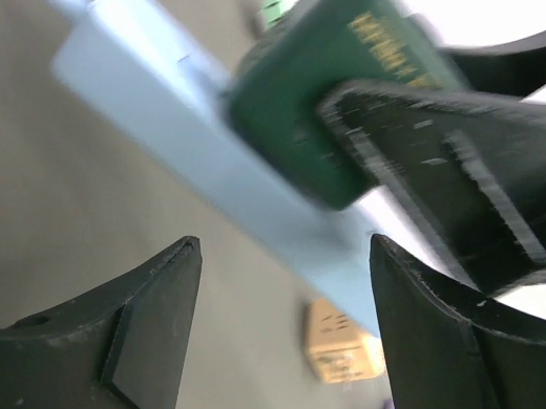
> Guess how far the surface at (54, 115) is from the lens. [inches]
The camera is 6.6 in from the surface at (54, 115).
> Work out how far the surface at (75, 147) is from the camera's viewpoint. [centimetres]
I'd estimate 17.3 cm.
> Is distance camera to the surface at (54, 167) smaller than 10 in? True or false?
true
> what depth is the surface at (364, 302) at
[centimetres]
Around 17.0 cm.
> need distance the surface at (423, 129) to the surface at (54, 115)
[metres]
0.143 m or so.
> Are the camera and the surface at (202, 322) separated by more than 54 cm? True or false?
false
